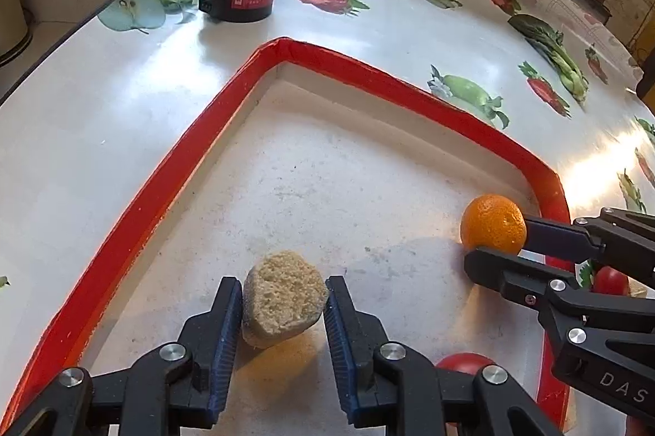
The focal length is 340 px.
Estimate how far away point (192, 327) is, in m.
0.088
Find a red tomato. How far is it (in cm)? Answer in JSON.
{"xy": [466, 359], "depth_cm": 10.9}
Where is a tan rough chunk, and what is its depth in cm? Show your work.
Position in the image: (285, 307)
Endpoints: (242, 313), (322, 277)
Size in pixels = sqrt((322 - 242)^2 + (313 - 277)^2) = 88 px
Actual size ≈ 2.8 cm
Distance from the camera = focal length * actual size / size in pixels = 340 * 2.8 / 88 = 10.8 cm
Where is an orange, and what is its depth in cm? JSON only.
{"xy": [494, 224], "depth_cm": 13.4}
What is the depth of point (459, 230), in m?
0.168
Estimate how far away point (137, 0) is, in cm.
21.5
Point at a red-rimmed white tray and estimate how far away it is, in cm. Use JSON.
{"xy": [165, 195], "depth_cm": 13.2}
